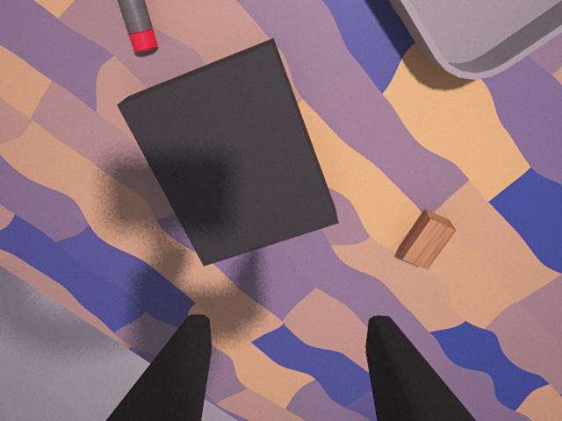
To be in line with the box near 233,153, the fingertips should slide 35 millimeters left.
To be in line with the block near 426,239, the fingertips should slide 106 millimeters right.
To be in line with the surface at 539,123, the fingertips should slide 178 millimeters right.
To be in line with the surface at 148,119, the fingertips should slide 88 millimeters left.
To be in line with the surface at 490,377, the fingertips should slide 192 millimeters right.
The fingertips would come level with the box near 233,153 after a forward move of 198 millimeters.
